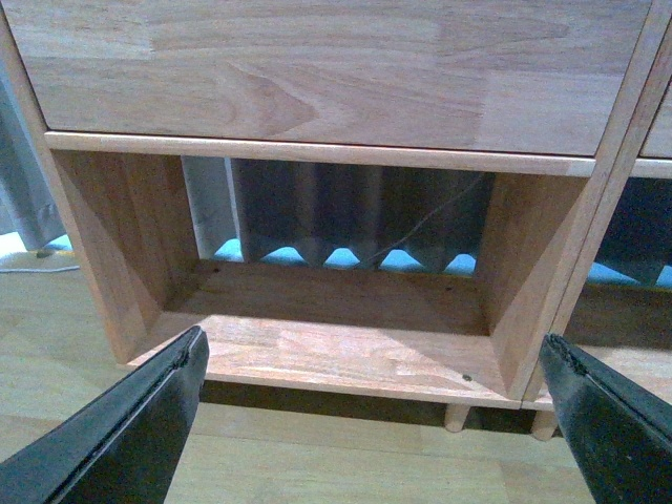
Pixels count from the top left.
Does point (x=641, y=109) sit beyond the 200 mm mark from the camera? Yes.
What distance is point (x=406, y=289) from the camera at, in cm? About 80.1 cm.
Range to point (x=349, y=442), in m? About 0.693 m.
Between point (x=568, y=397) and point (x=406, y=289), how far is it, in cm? About 71.6 cm.
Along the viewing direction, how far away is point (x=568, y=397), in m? About 0.091 m.
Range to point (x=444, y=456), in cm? About 67.5 cm.
